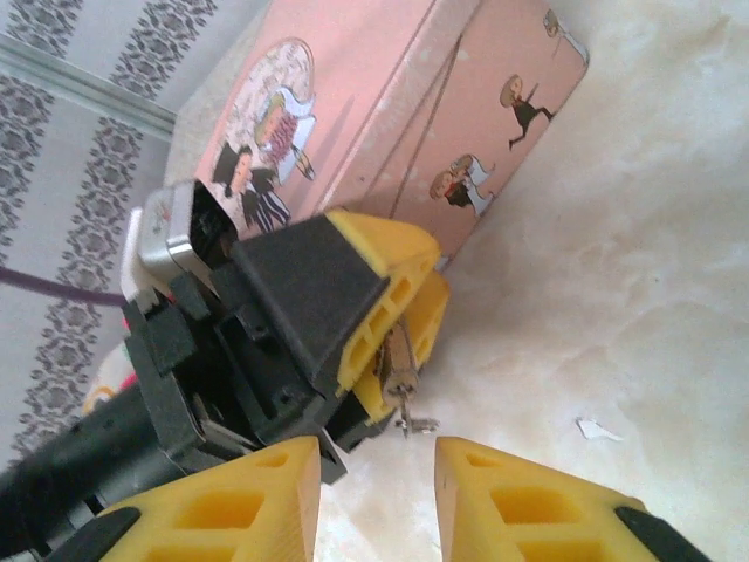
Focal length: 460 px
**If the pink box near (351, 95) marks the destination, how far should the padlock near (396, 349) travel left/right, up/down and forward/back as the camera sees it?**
0.7 inches to the left, 3.9 inches up and 1.0 inches forward.

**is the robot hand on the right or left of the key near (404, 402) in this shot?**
Left.

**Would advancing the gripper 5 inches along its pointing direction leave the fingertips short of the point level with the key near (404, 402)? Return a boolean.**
False

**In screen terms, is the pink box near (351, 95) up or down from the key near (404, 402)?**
Up.

